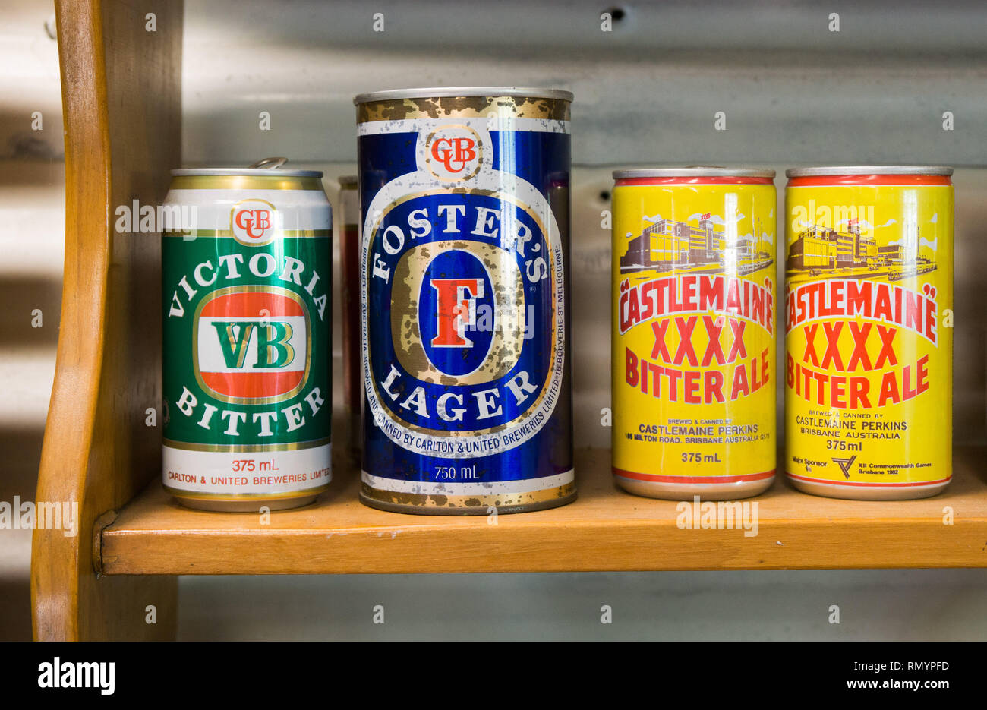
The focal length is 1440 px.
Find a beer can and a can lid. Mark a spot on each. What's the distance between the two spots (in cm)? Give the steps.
Beer can: pixel (464, 298), depth ≈ 55.6 cm
Can lid: pixel (462, 92), depth ≈ 54.9 cm
Difference in the image plane ≈ 7.8 cm
Depth difference = 55.6 - 54.9 = 0.7 cm
Straight-line distance = sqrt(difference in the image plane^2 + depth difference^2) = sqrt(7.8^2 + 0.7^2) = 7.8 cm
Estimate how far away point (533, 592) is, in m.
0.696
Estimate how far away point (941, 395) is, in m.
0.578
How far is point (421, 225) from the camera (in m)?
0.556
